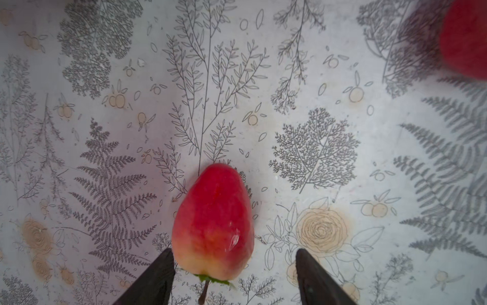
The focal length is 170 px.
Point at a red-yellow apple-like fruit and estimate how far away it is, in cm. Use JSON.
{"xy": [213, 223], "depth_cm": 10.9}
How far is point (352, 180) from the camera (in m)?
0.129
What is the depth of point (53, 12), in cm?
14.9
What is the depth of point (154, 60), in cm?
14.0
